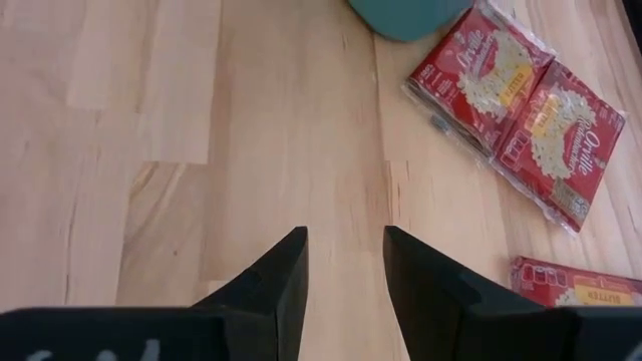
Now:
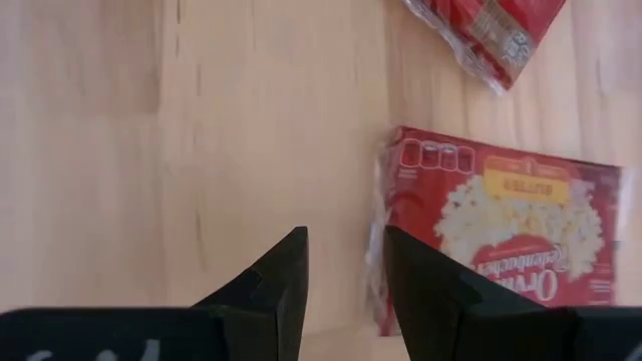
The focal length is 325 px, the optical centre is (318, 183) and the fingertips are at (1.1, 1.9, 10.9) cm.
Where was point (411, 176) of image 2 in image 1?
[530, 288]
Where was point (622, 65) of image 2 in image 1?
out of view
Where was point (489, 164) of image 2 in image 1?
[576, 281]
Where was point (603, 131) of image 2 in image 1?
out of view
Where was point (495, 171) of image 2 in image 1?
[581, 286]
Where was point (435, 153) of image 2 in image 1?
[543, 274]
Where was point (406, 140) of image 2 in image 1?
[525, 265]
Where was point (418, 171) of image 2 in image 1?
[534, 285]
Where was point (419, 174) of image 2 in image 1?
[534, 287]
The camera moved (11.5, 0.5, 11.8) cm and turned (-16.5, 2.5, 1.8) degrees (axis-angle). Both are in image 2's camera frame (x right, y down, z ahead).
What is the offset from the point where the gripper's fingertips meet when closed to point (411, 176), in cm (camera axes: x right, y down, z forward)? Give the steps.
Same point in image 1: (530, 288)
Lens distortion: small
With the camera's turn undone = (530, 288) rotated by (16.5, -2.5, -1.8) degrees = (503, 184)
Parallax in x = 503 − 411 = 92 px
Pixels from centre = 503 − 318 = 185 px
Depth = (focal length × move right − pixels from centre × move ahead) / parallax = (325 × 11.5 − 185 × 11.8) / 92 = (3737.5 − 2183) / 92 = 1554.5 / 92 = 16.9 cm
Right of the camera = (x − centre x) × depth / focal length = (411 − 318) × 16.9 / 325 = 4.8 cm
Down from the camera = (y − centre y) × depth / focal length = (176 − 183) × 16.9 / 325 = -0.4 cm
Offset = (right, down, depth) − fingertips = (4.8, -0.4, 16.9) − (1.1, 1.9, 10.9) = (3.7, -2.3, 6.0) cm
Is that point where the fingertips would close? no
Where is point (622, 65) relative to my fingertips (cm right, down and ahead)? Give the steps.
Same point in image 1: out of view, so can't triangulate
Depth by eye ≈ 23.0 cm
Right of the camera ≈ 21.8 cm
Down from the camera ≈ -8.4 cm
Offset = (right, down, depth) − fingertips = (21.8, -8.4, 23.0) − (1.1, 1.9, 10.9) = (20.7, -10.3, 12.1) cm
Is that point where the fingertips would close? no
